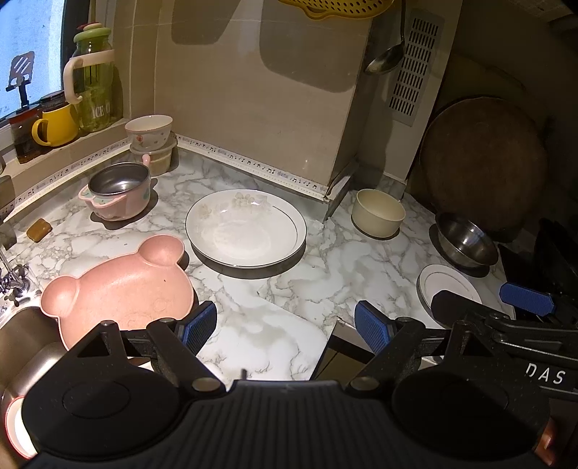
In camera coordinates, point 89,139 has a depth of 449mm.
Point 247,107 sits 482mm from the camera.
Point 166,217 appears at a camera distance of 474mm.
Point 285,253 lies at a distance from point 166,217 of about 238mm.
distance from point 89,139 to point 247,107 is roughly 362mm
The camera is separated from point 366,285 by 434mm.
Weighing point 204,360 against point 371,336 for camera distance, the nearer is point 371,336.
